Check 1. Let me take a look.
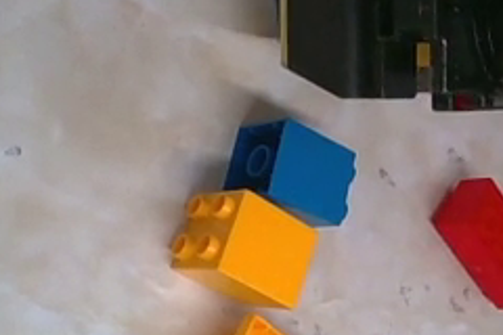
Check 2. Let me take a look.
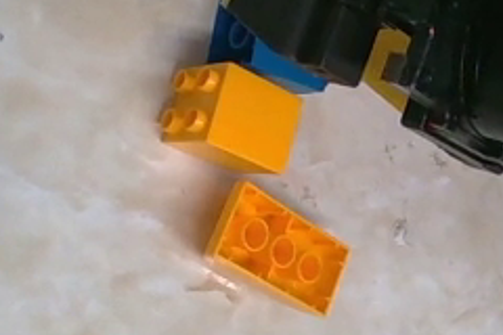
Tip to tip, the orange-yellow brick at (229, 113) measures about 51 millimetres.
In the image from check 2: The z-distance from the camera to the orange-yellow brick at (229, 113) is 303 millimetres.
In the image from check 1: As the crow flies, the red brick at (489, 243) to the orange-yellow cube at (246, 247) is 153 millimetres.
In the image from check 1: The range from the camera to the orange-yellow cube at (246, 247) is 296 millimetres.
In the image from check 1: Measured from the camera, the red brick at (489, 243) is 400 millimetres away.
